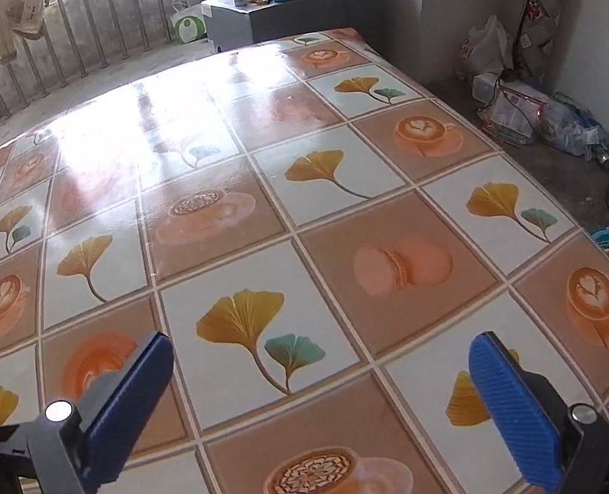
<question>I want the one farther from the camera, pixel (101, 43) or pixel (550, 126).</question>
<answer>pixel (101, 43)</answer>
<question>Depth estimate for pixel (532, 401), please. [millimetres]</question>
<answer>69 millimetres</answer>
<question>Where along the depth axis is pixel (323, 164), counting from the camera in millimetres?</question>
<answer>278 millimetres</answer>
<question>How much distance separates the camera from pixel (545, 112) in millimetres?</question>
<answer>1013 millimetres</answer>
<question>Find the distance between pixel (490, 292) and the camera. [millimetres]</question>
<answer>194 millimetres</answer>
